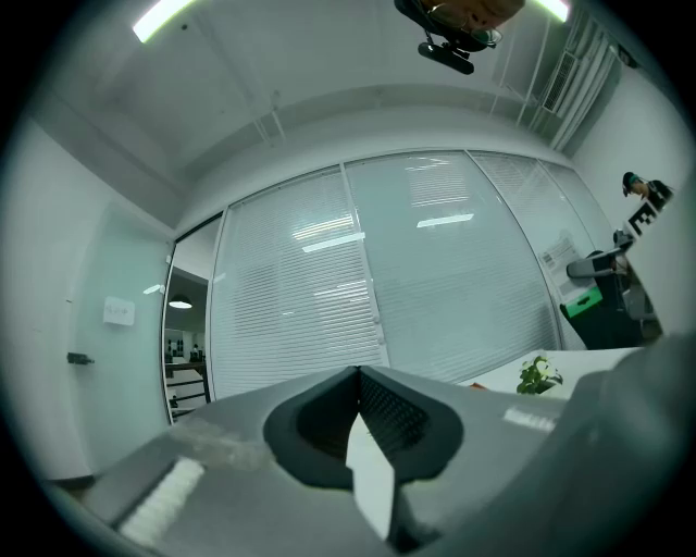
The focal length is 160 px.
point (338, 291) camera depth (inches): 32.7
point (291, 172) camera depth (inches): 44.0
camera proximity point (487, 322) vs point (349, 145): point (487, 322)
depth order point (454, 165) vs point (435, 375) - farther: point (454, 165)
